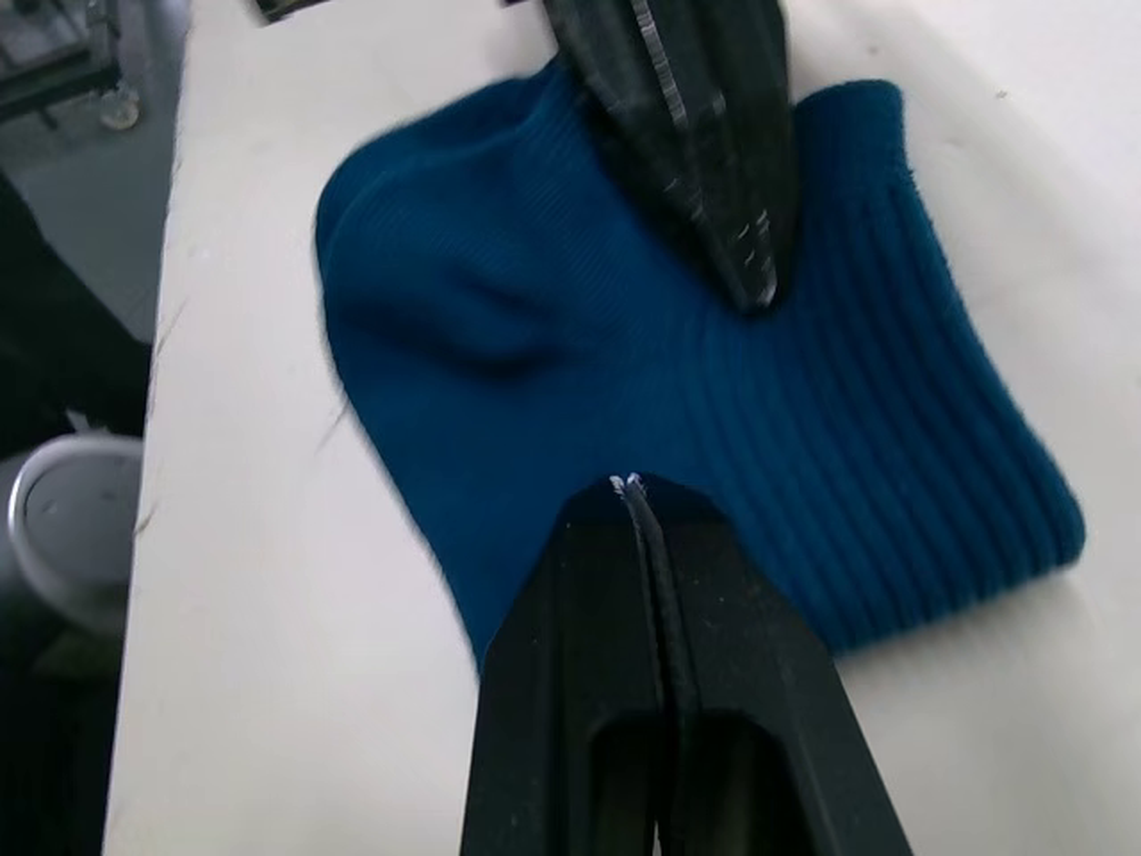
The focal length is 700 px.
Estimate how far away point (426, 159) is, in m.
0.120
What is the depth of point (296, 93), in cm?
17.6
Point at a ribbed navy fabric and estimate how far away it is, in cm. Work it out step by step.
Location: (528, 352)
Opposite edges: (399, 488), (939, 255)
Size in pixels = sqrt((939 - 399)^2 + (488 - 255)^2) = 588 px
Real size: about 8.6 cm
Distance from the camera = focal length * real size / size in pixels = 700 * 8.6 / 588 = 10.2 cm
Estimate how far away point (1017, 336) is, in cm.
11.1
